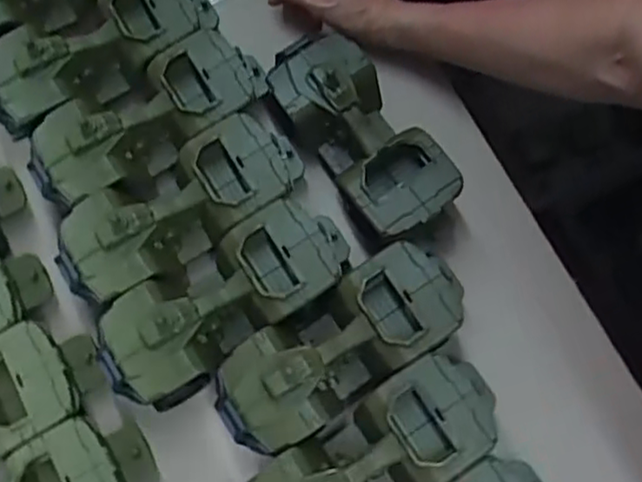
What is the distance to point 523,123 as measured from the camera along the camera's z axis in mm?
1160

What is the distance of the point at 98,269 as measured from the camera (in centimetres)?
51.2

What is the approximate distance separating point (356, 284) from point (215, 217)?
0.115 m

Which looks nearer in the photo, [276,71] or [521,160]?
[276,71]

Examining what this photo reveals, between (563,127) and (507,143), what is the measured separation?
121 millimetres

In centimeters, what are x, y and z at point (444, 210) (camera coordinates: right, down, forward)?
(9.2, -2.3, 51.8)

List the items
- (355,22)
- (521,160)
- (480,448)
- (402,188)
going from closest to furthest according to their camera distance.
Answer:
(480,448) → (402,188) → (355,22) → (521,160)

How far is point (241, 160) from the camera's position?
1.727 feet

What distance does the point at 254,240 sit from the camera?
1.704 ft

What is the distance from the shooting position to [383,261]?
50.6 centimetres

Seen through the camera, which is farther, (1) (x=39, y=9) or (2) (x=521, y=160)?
(2) (x=521, y=160)

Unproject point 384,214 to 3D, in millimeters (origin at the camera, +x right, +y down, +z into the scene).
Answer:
(46, -20, 507)

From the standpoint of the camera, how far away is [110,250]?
1.672ft

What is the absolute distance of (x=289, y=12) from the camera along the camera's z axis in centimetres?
60.7

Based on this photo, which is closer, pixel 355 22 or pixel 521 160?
pixel 355 22

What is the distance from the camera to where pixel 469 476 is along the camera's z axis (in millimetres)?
460

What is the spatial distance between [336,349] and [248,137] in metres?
0.173

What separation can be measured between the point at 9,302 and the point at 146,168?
14.1 cm

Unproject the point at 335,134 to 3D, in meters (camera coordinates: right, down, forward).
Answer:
(0.012, -0.084, 0.550)

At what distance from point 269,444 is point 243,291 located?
0.108 meters

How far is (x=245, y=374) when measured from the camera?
19.11 inches

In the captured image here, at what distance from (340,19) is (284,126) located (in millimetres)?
106

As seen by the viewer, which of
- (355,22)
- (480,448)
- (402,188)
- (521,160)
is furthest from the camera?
(521,160)
